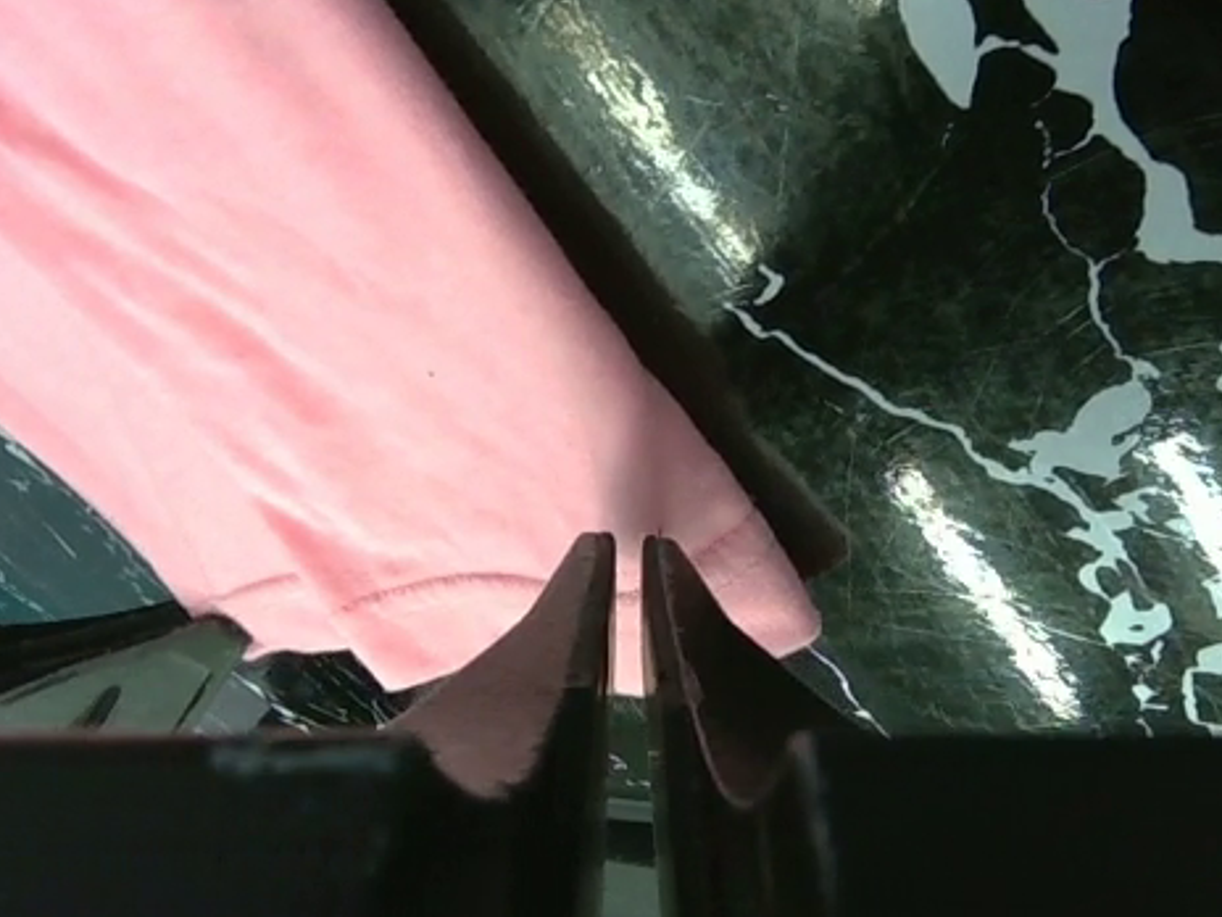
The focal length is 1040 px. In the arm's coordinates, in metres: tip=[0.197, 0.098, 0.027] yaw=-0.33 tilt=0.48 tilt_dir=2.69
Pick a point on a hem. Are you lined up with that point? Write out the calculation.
Hem: pixel (475, 583)
Where the gripper would land: (658, 506)
Error right in the picture ≈ -0.039 m
Error up in the picture ≈ -0.046 m
Picture right, in the arm's axes = (cos(yaw), sin(yaw)) = (cos(-0.33), sin(-0.33)) = (0.946, -0.324)
Picture up, in the arm's axes = (-sin(yaw), cos(yaw)) = (0.324, 0.946)
Move = error right × picture right + error up × picture up = -0.039 × (0.946, -0.324) + (-0.046) × (0.324, 0.946) = (-0.052, -0.031) m
Goal = tip + move = (0.197, 0.098) + (-0.052, -0.031) = (0.145, 0.067) m
Distance to move = √((-0.052)² + (-0.031)²) = 0.061 m
Lined up (within 0.02 m)? 0.061 ≥ 0.02, so no
